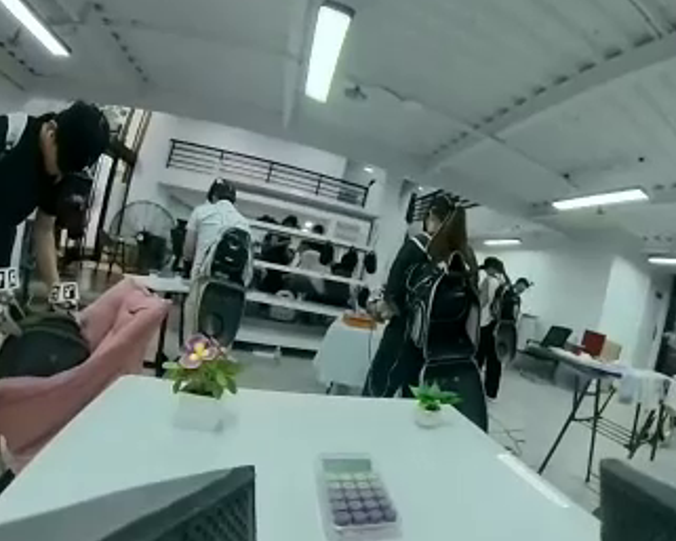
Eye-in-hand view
The distance between the lens and the calculator located at column 356, row 495 is 0.4 meters.
Of the surface at column 670, row 219 and the surface at column 234, row 230, the more distant from the viewpoint is the surface at column 670, row 219.
From the viewpoint of this photo, the surface at column 483, row 491 is 0.4 meters away.
The surface at column 634, row 53 has a depth from the camera of 1.2 meters.
From where the picture was taken, the surface at column 281, row 28 is about 2.4 meters away.
